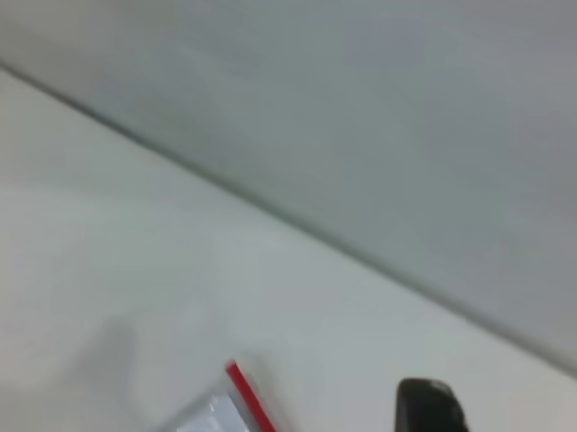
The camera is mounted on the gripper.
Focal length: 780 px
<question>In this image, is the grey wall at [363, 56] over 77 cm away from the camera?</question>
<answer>no</answer>
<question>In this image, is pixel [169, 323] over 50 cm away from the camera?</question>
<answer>yes</answer>
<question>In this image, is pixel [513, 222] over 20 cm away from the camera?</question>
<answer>yes</answer>
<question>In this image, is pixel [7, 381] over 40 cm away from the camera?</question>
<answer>yes</answer>
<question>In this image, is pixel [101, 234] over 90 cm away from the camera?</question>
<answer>no</answer>
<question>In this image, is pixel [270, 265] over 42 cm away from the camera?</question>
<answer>yes</answer>
